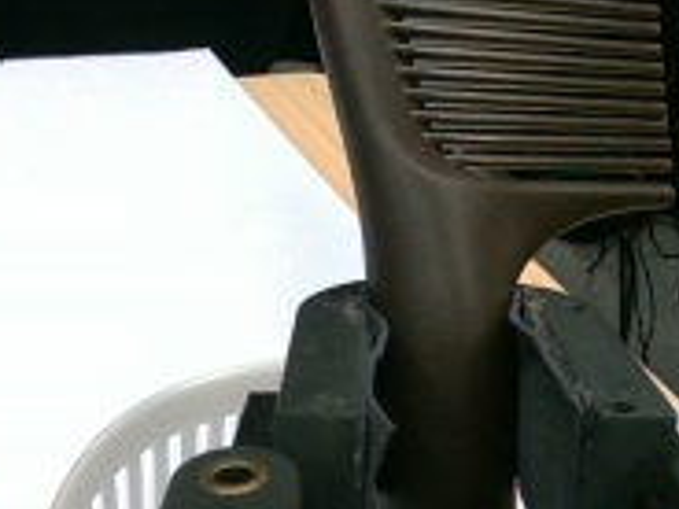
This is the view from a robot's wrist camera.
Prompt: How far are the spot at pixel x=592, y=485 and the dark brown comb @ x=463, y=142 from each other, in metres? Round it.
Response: The distance is about 0.04 m.

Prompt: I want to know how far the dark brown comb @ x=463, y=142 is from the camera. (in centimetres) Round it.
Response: I'd estimate 10 cm.

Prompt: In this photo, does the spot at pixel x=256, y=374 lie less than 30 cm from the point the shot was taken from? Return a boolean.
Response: true

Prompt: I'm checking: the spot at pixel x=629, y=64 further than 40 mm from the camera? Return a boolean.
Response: true

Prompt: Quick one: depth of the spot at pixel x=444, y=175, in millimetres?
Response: Maybe 95 mm.

